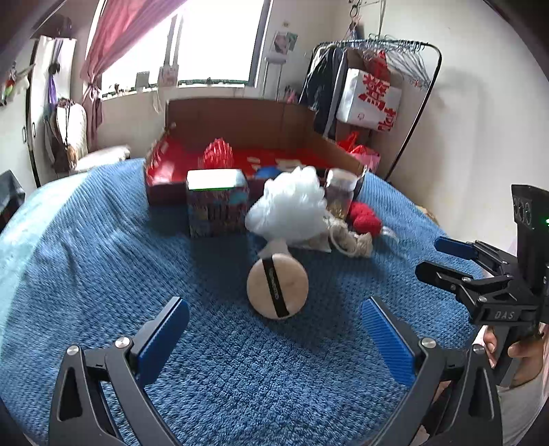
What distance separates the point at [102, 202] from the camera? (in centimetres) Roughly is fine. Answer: 25 centimetres
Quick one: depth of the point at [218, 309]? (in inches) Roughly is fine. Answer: 7 inches
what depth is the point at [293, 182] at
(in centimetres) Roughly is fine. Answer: 20 centimetres
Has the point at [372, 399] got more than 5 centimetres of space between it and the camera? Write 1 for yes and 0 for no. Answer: 1
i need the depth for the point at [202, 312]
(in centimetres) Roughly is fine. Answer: 16 centimetres
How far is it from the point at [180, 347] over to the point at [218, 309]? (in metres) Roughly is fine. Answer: 0.05 metres
